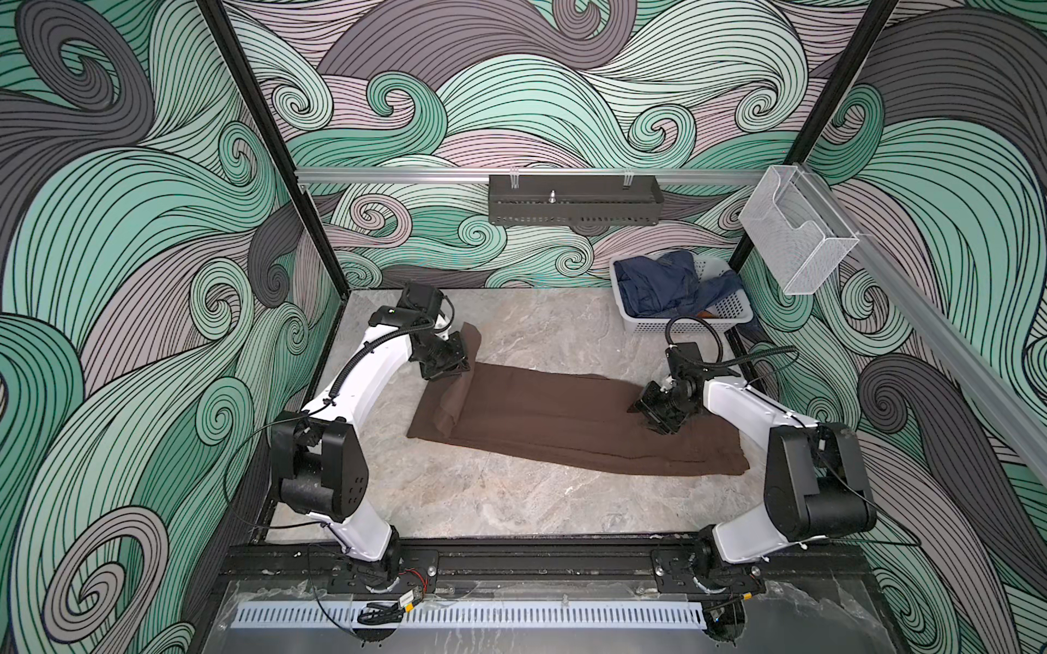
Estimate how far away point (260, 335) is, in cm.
88.5
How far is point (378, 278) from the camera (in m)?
1.265
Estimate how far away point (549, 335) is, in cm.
113.8
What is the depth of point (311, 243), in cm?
110.4
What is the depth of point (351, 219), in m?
1.102
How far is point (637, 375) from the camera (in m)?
1.048
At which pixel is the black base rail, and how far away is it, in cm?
(287, 565), 75.7 cm
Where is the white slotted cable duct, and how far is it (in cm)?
(623, 615), 70.7 cm
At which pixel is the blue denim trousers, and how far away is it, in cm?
(665, 284), 114.9 cm
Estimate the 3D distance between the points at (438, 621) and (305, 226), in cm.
97.0
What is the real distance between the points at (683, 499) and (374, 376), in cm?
70.0
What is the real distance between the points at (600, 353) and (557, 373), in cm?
14.5
